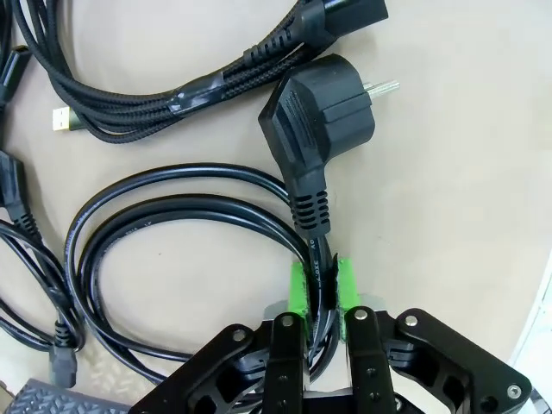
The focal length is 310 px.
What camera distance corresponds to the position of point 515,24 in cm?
10.7

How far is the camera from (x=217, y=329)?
182mm

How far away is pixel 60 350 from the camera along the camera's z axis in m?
0.163

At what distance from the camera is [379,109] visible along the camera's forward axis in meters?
0.131

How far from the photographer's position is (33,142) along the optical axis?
0.140 meters

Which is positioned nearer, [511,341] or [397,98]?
[397,98]

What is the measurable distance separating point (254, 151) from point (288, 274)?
0.067 meters

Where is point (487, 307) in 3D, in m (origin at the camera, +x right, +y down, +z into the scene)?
(0.143, 0.065, 0.173)

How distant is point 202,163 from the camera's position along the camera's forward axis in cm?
14.1

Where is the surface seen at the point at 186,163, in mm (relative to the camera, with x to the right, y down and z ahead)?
(-43, -23, 143)

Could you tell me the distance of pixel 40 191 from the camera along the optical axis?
0.152m

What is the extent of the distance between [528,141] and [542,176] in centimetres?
2.7

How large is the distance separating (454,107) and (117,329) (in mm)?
245

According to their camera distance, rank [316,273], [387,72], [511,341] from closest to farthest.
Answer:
[387,72] → [316,273] → [511,341]

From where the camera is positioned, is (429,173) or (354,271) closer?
(429,173)

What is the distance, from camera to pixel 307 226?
13.0 centimetres

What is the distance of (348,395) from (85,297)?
0.167 meters

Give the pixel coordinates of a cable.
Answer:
(321, 257)
